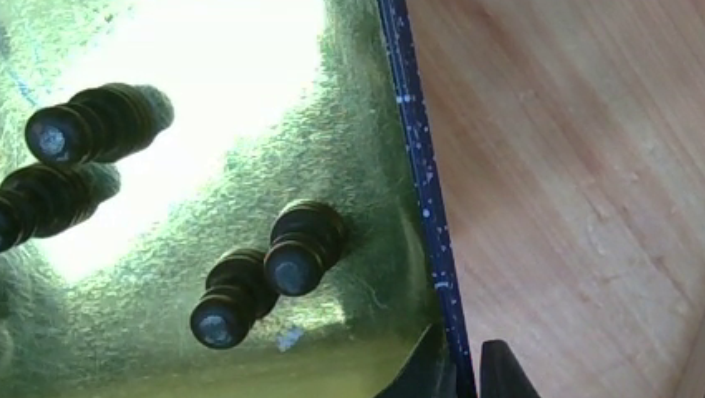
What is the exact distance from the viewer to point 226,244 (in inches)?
6.82

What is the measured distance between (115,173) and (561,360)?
141 millimetres

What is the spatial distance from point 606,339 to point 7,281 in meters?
0.17

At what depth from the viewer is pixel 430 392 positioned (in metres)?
0.10

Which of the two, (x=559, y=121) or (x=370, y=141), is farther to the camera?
(x=559, y=121)

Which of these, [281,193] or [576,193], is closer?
[281,193]

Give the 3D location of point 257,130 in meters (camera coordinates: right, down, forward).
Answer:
(-0.020, -0.015, 0.167)

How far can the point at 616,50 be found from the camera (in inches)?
7.82

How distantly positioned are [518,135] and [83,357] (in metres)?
0.13

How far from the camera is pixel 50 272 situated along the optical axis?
0.592 feet

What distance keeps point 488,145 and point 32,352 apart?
5.17 inches

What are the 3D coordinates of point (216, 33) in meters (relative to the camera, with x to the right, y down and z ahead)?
(-0.028, -0.035, 0.164)

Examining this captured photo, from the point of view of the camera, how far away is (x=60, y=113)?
0.517ft

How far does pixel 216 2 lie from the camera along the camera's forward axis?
0.533 ft

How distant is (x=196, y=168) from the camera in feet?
0.56

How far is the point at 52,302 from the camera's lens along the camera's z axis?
18.1 centimetres

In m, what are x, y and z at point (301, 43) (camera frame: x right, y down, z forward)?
(-0.010, -0.033, 0.161)

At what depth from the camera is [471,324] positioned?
225mm

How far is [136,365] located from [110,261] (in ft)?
0.09

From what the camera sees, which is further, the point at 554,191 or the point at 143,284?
the point at 554,191

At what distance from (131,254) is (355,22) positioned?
0.246ft
